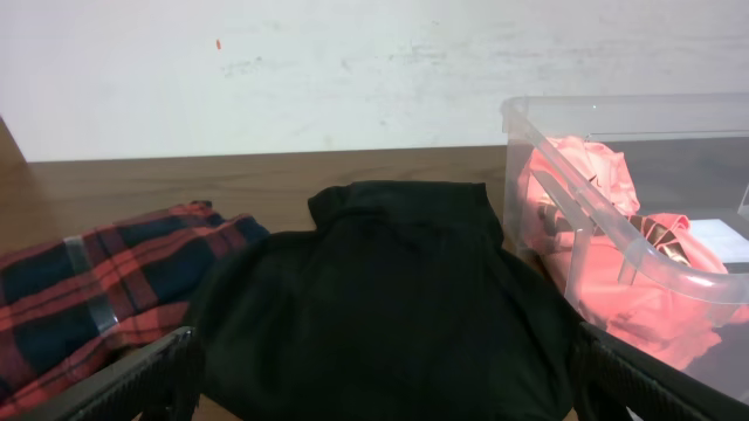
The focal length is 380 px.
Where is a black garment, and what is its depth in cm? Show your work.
Pixel: (375, 305)
Edge pixels: (193, 301), (564, 301)
Size in pixels = 564 - 193 = 371 px
Physical size ~ 26.8 cm
Depth = focal length * physical size / size in pixels = 380 * 26.8 / 371 = 27.5 cm
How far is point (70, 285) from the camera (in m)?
0.276
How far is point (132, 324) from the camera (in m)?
0.263
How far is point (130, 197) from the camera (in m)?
0.496
